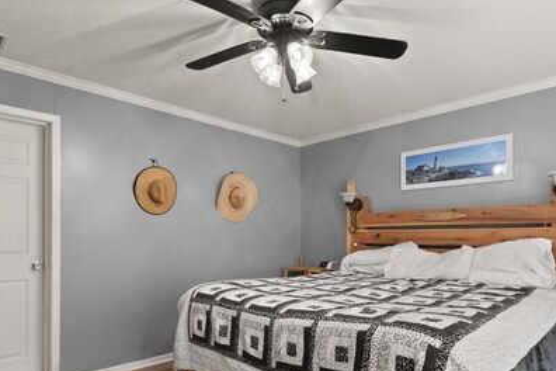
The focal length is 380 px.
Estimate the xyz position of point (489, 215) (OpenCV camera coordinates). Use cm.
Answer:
(183, 27, 324)

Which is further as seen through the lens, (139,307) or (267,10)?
(139,307)

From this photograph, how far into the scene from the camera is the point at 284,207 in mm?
4874

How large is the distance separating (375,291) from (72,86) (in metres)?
2.88

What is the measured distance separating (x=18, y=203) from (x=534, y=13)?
3739 mm

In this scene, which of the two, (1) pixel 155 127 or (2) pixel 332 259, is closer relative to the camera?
(1) pixel 155 127

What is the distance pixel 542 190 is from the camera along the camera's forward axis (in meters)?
3.10

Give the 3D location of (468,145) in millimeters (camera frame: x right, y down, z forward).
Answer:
(1767, -354, 3558)

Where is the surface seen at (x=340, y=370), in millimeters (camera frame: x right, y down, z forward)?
(264, 778, 1519)

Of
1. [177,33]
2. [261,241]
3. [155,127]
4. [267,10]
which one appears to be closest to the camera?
[267,10]

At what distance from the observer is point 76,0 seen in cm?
224

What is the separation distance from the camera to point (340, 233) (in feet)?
14.9

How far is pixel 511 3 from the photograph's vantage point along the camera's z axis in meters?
2.18

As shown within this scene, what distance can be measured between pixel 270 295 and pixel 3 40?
2.38 m

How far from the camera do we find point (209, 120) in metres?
4.17

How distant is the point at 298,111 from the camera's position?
3981 mm

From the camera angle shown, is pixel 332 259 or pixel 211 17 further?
pixel 332 259

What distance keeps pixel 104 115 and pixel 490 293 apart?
332cm

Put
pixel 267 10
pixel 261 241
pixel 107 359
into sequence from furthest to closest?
pixel 261 241
pixel 107 359
pixel 267 10

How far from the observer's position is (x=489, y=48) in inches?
105

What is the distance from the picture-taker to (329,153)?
478 centimetres

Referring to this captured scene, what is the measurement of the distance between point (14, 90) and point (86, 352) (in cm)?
211

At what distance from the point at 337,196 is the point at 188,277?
1.98 metres
